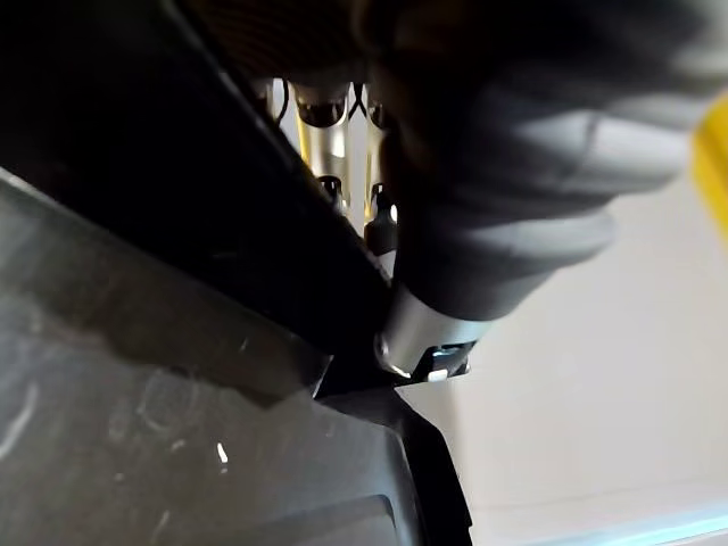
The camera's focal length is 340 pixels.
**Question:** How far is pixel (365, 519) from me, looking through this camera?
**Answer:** around 12.5 cm

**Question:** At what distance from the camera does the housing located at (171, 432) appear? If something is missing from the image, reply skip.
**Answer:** around 6.9 cm

